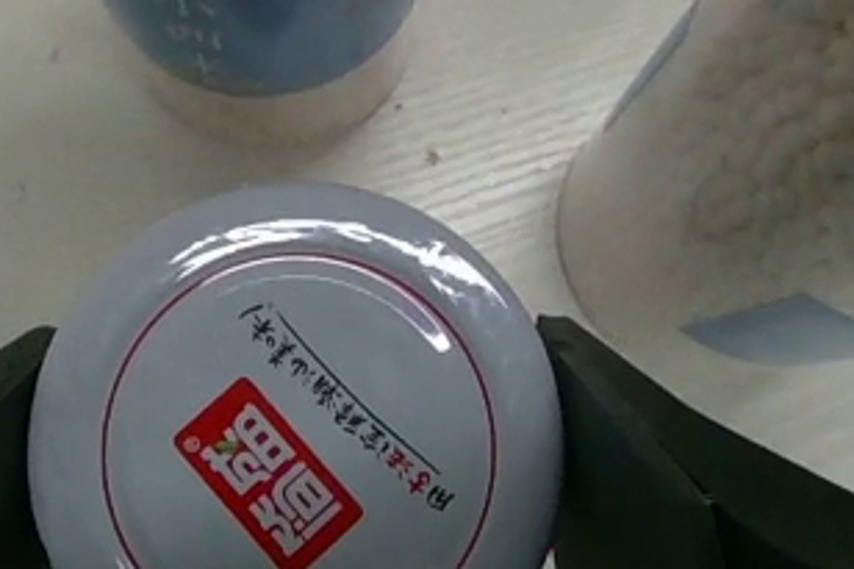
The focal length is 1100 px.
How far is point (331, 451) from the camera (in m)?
0.112
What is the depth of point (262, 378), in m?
0.113
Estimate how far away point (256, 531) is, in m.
0.110
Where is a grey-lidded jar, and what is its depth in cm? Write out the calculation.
Pixel: (295, 448)
Edge pixels: (31, 456), (561, 456)
Span in the image = 561 - 31 = 530 px
Real span ≈ 5.7 cm
Depth = focal length · real span / span in the image = 1100 · 5.7 / 530 = 11.8 cm
